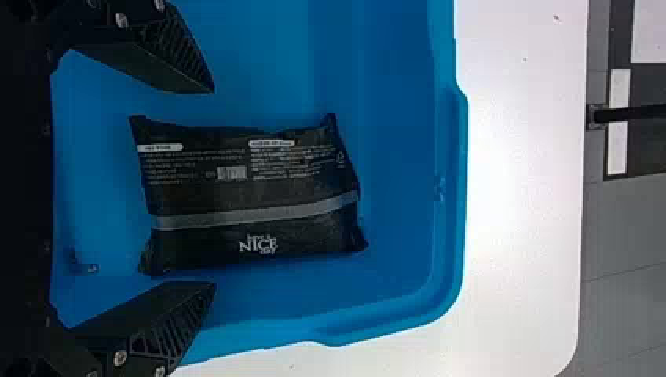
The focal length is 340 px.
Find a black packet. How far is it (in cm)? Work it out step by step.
Pixel: (253, 190)
Opposite edges: (146, 196), (359, 184)
Span in pixels = sqrt((359 - 146)^2 + (196 - 184)^2) = 213 px
Actual span: about 12.4 cm
Depth = focal length * actual span / span in pixels = 340 * 12.4 / 213 = 19.8 cm
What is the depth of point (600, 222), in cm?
135.7
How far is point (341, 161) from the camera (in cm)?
21.5
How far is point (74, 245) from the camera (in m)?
0.188
